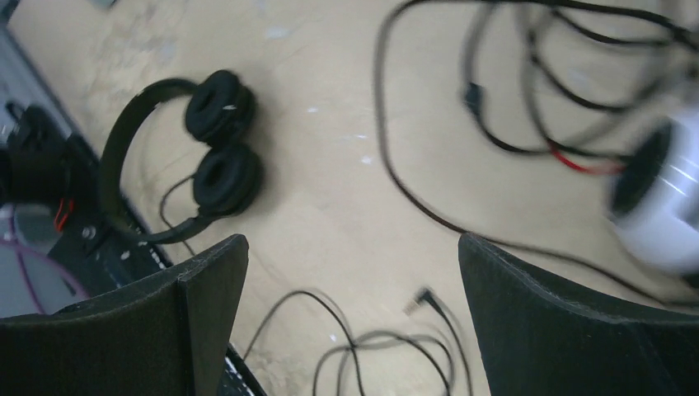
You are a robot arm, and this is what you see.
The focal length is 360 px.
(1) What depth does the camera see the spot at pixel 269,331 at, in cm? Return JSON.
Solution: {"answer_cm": 35}
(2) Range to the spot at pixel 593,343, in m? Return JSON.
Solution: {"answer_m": 0.07}
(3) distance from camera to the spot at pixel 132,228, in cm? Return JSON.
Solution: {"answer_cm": 39}
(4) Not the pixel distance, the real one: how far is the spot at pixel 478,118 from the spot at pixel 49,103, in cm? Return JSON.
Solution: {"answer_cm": 51}
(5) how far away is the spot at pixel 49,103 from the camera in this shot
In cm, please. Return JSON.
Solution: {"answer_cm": 44}
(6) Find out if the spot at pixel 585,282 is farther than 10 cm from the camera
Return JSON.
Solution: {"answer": true}
